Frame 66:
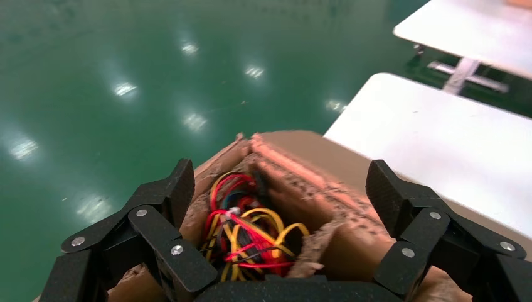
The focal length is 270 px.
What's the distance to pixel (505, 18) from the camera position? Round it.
approximately 1.18 m
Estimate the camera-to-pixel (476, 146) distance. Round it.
approximately 0.65 m
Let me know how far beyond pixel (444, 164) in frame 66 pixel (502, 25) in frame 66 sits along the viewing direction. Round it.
approximately 0.53 m
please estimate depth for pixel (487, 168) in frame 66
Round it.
approximately 0.61 m
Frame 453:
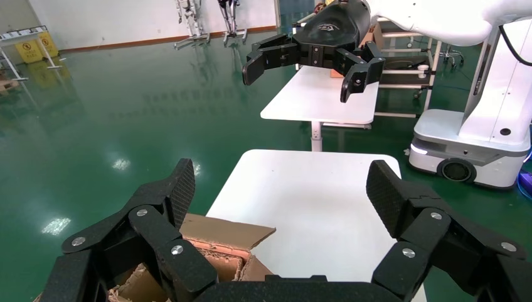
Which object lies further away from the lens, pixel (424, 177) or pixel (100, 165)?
pixel (100, 165)
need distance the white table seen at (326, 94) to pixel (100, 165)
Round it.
approximately 2.27 m
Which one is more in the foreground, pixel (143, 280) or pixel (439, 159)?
pixel (143, 280)
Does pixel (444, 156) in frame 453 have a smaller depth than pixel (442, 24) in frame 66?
no
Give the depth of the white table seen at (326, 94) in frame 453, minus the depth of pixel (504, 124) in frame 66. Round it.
0.92 m
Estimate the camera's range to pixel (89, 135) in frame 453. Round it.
approximately 3.15 m
